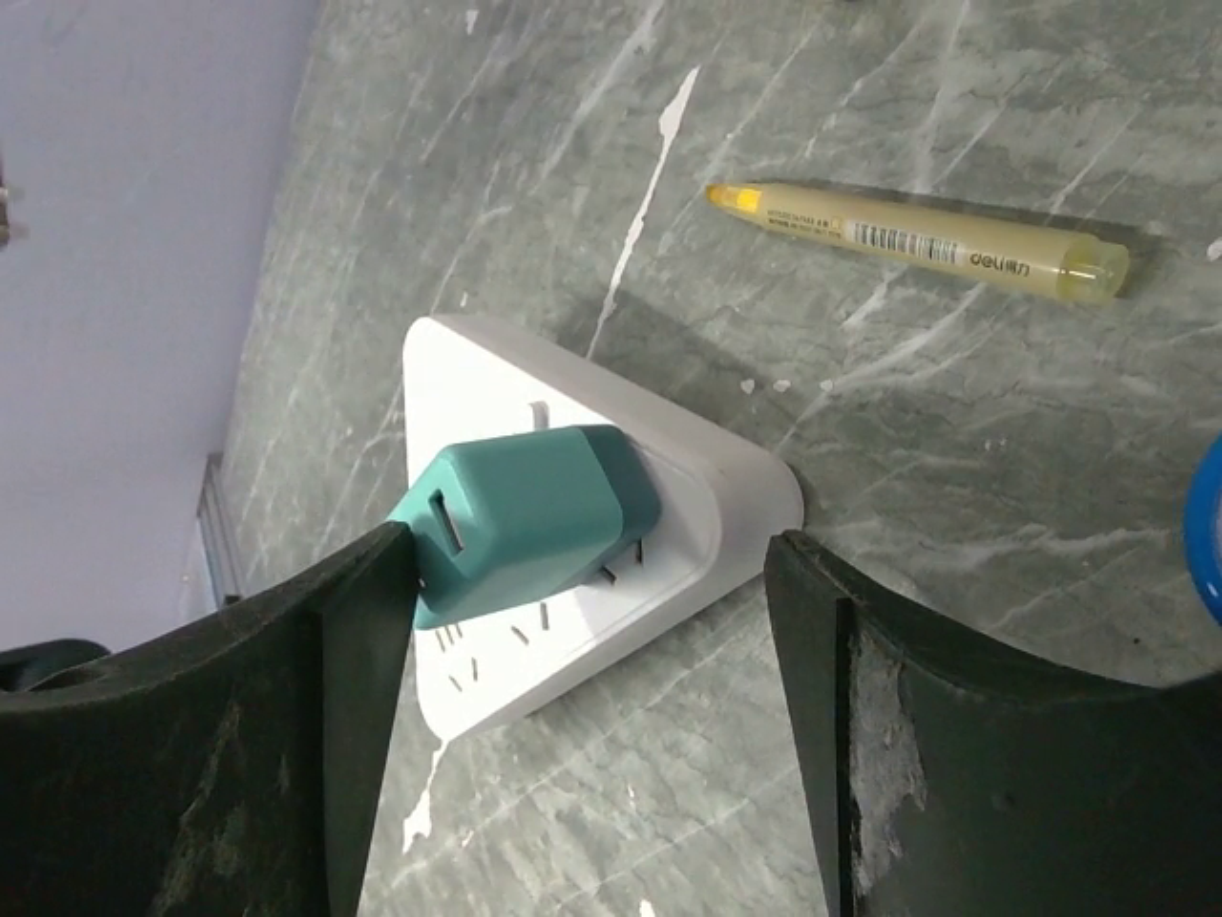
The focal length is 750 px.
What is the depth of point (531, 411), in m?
0.188
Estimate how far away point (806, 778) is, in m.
0.126
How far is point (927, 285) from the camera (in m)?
0.154
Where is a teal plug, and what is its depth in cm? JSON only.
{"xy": [526, 522], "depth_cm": 13.7}
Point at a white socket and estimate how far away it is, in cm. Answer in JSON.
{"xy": [711, 480], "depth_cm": 15.2}
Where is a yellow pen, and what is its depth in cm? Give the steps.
Position in the image: (917, 237)
Edges: (911, 262), (921, 206)
Size in the image = sqrt((921 - 911)**2 + (262 - 206)**2) = 57 px
True size ~ 1.1 cm
Distance = focal length * true size / size in the image = 750 * 1.1 / 57 = 14.5 cm
